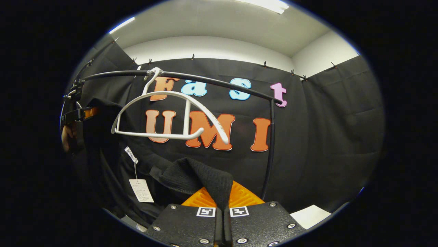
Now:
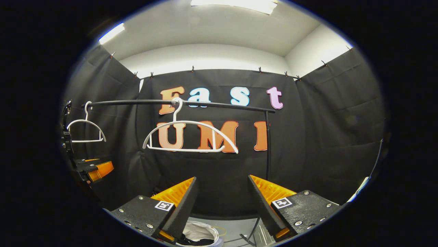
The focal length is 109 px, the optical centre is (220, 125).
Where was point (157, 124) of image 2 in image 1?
[147, 111]
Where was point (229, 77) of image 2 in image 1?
[231, 67]
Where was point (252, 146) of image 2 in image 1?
[248, 145]
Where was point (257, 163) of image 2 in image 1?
[254, 165]
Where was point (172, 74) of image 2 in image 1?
[170, 61]
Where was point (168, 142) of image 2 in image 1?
[155, 132]
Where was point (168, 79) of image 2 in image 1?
[166, 65]
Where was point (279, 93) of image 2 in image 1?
[283, 90]
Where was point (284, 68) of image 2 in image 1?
[291, 67]
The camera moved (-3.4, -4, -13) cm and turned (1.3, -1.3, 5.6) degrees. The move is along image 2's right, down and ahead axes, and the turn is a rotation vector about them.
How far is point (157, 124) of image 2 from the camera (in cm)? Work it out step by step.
Same point in image 1: (147, 111)
Lens distortion: too large to triangulate
Depth ≈ 102.1 cm
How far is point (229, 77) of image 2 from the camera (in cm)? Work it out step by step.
Same point in image 1: (231, 67)
Lens distortion: too large to triangulate
Depth ≈ 108.9 cm
